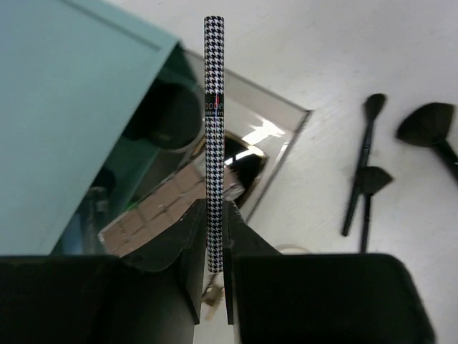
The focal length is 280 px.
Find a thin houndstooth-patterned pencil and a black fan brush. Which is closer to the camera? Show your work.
Thin houndstooth-patterned pencil: at (213, 23), depth ≈ 11.9 cm
Black fan brush: at (373, 178), depth ≈ 33.5 cm
Compare the depths: 11.9 < 33.5
Answer: thin houndstooth-patterned pencil
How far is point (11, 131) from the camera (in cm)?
22.9
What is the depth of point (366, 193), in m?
0.337
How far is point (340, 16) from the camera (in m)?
0.369
